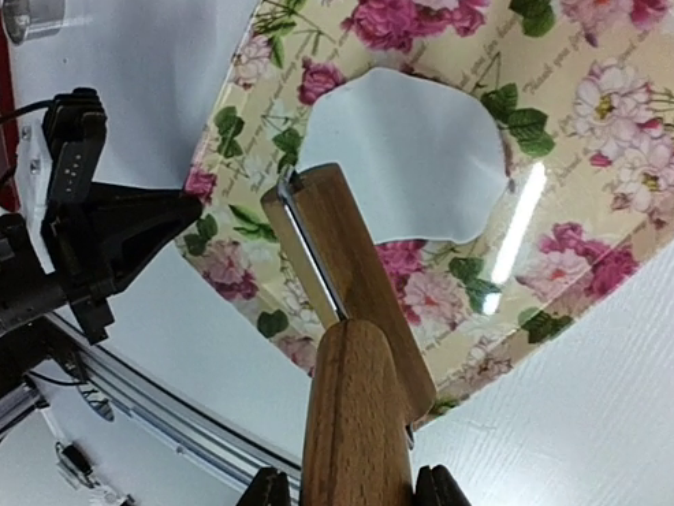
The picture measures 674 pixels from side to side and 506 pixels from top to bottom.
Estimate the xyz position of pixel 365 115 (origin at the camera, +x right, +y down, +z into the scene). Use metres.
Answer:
(0.013, -0.064, 0.214)

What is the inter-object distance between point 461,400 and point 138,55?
0.983ft

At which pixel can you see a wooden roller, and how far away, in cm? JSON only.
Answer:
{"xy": [342, 287], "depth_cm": 14.7}

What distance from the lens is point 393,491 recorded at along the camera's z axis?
85 mm

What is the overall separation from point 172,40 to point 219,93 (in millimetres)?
59

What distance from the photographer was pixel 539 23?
16.3cm

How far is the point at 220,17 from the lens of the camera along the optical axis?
238 millimetres

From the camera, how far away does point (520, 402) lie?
251 millimetres

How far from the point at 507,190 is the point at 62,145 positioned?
201 millimetres

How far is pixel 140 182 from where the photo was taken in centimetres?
33.7

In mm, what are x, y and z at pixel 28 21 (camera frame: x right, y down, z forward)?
(-246, -180, 287)

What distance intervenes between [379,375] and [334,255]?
44mm

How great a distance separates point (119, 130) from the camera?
323mm

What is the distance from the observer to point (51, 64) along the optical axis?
0.341m

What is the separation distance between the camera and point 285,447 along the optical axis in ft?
1.310

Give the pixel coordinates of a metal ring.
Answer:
[32,4]

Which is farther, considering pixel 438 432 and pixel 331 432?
pixel 438 432

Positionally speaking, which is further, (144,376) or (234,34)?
(144,376)

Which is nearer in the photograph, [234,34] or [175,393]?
[234,34]
